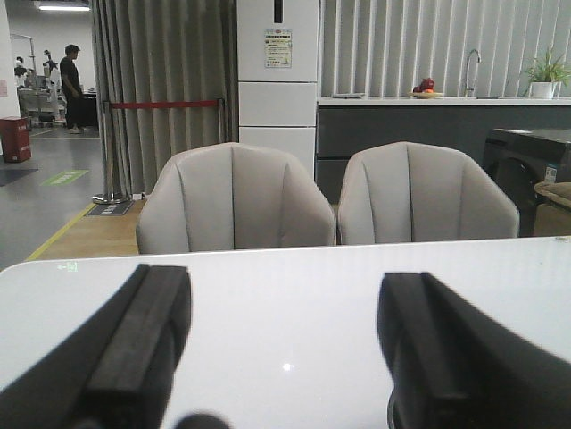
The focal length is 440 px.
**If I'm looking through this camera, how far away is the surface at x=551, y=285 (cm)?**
74.9 centimetres

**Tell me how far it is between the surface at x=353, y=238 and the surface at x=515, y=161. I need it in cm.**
136.7 centimetres

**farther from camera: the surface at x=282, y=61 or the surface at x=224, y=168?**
The surface at x=282, y=61

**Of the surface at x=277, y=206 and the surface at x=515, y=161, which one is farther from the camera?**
The surface at x=515, y=161

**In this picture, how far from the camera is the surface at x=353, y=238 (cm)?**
110.7 centimetres

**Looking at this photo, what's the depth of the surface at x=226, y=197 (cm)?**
114.9 centimetres

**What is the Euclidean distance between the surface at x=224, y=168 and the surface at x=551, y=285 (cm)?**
76.7 centimetres

